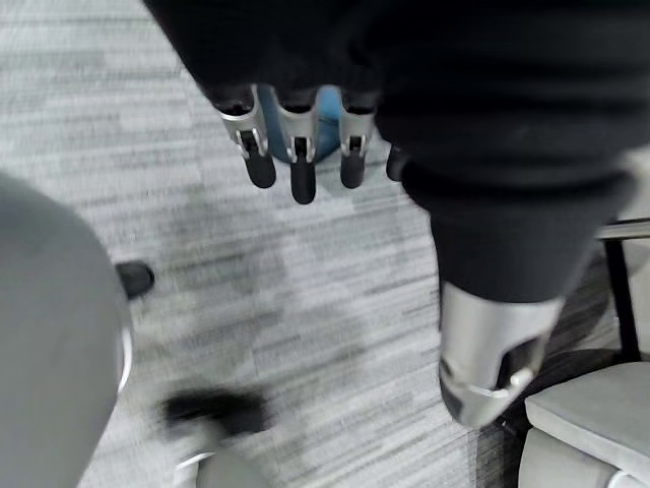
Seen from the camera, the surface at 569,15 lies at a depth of 1.5 inches.
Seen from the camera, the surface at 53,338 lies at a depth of 5.4 inches.
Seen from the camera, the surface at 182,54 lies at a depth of 2.7 inches.
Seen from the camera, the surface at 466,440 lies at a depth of 29.9 inches.
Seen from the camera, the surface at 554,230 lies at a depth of 1.9 inches.
